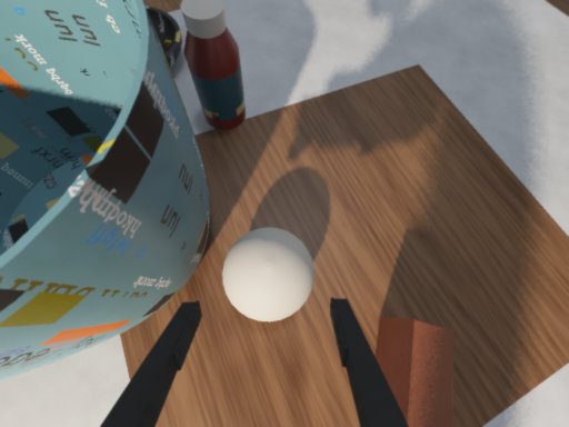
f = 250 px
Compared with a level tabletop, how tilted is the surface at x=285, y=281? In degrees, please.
25
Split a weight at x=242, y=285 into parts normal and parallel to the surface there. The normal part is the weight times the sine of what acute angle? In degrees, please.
53
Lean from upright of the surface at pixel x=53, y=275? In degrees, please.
0
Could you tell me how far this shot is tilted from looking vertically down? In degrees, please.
21
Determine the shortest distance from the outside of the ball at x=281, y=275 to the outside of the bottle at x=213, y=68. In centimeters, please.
13
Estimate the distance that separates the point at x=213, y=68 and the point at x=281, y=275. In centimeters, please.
17
